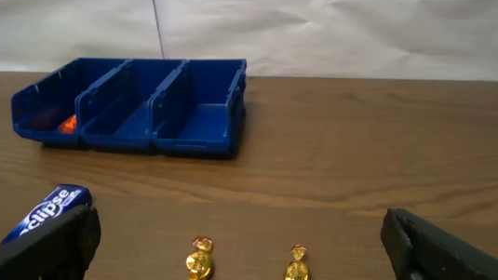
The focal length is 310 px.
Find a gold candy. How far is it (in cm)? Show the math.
Pixel: (199, 261)
Endpoints: (187, 258), (211, 258)
Span in the image = 211 - 187 = 24 px
True span ≈ 2.1 cm
Distance = focal length · true span / span in the image = 310 · 2.1 / 24 = 27.1 cm
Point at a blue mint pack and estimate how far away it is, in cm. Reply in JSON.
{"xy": [71, 195], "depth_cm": 31.4}
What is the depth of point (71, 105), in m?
0.493
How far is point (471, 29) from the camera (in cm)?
50.4
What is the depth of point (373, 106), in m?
0.491
